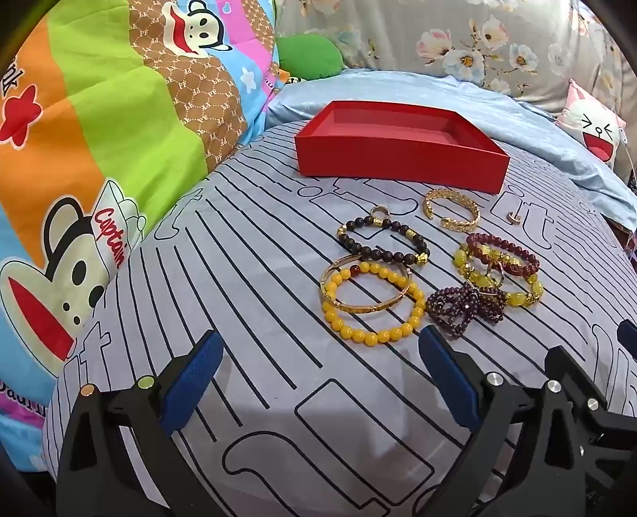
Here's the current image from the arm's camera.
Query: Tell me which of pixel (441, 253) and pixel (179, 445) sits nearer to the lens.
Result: pixel (179, 445)
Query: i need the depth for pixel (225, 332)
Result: 14.6 centimetres
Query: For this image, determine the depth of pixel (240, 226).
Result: 21.9 centimetres
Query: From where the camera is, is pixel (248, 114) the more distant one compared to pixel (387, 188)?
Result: yep
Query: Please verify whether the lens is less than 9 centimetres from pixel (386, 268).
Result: nope
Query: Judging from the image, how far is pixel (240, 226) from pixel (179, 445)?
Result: 18.7 centimetres
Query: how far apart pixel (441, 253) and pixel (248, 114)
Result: 43.5 centimetres
